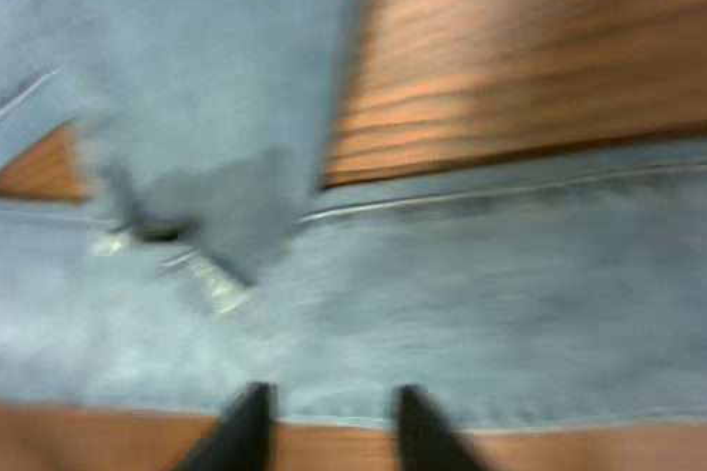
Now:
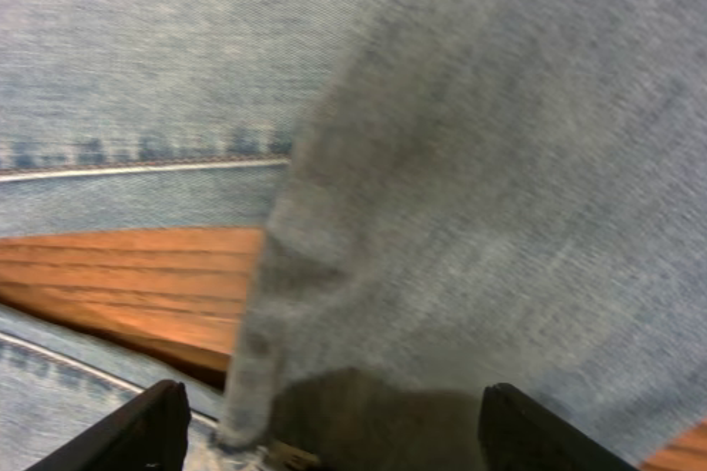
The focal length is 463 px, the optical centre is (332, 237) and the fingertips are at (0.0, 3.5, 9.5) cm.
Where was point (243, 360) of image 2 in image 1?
[102, 180]
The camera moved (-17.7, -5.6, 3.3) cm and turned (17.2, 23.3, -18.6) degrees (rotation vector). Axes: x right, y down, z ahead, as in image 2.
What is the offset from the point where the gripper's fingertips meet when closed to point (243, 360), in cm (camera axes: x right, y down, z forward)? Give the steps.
Match in image 1: (102, 180)
Lens distortion: small
Corrected for the turn = (102, 180) rotated by (-17.2, -23.3, 18.6) degrees = (-180, 191)
Parallax in x = -180 - 243 = -423 px
Pixels from centre = -180 - 332 = -512 px
Depth = (focal length * move right - pixels from centre * move ahead) / parallax = (463 * (-17.7) - (-512) * 3.3) / (-423) = (-8195.1 - (-1689.6)) / (-423) = -6505.5 / (-423) = 15.4 cm
Right of the camera = (x - centre x) * depth / focal length = (243 - 332) * 15.4 / 463 = -3.0 cm
Down from the camera = (y - centre y) * depth / focal length = (360 - 237) * 15.4 / 463 = 4.1 cm
From the fingertips = (right, down, depth) - fingertips = (-3.0, 4.1, 15.4) - (0.0, 3.5, 9.5) = (-3.0, 0.6, 5.9) cm
Between the fingers? no
